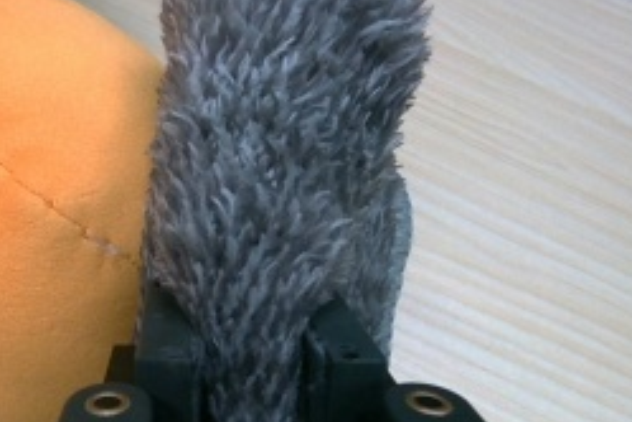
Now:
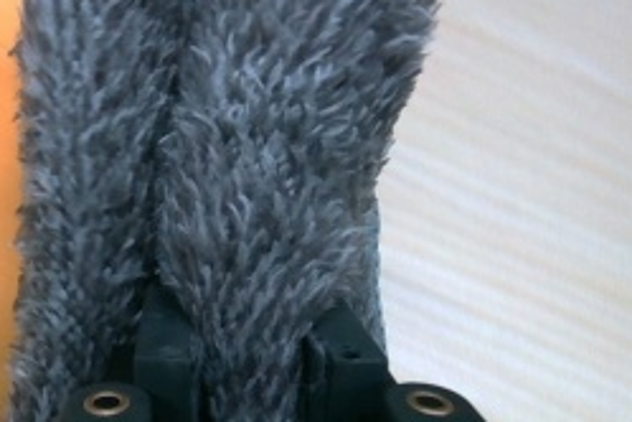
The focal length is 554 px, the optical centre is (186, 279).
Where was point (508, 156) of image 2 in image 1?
[531, 193]
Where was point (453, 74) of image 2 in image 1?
[474, 112]
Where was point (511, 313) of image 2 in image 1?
[534, 352]
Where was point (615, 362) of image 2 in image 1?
out of view
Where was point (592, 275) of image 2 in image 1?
[616, 314]
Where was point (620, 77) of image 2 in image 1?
out of view
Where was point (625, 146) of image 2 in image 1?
out of view
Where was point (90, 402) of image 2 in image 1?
on the gripper
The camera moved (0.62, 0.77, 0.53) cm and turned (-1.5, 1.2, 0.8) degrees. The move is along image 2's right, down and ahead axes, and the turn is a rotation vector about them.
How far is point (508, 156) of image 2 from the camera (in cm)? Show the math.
Same point in image 1: (531, 193)
Lens distortion: small
Without the rotation = (531, 193) rotated by (1.5, -1.2, -0.8) degrees = (515, 175)
Shift in y = 175 - 156 = 19 px
Pixels from centre = 175 - 279 = -104 px
Depth = (focal length * move down - pixels from centre * move ahead) / shift = (554 * 0.77 - (-104) * 0.53) / 19 = (426.58 - (-55.12)) / 19 = 481.7 / 19 = 25.4 cm
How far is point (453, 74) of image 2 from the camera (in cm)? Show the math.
Same point in image 1: (474, 112)
Lens distortion: small
Without the rotation = (474, 112) rotated by (1.5, -1.2, -0.8) degrees = (459, 94)
Shift in y = 94 - 74 = 20 px
Pixels from centre = 94 - 279 = -185 px
Depth = (focal length * move down - pixels from centre * move ahead) / shift = (554 * 0.77 - (-185) * 0.53) / 20 = (426.58 - (-98.05)) / 20 = 524.63 / 20 = 26.2 cm
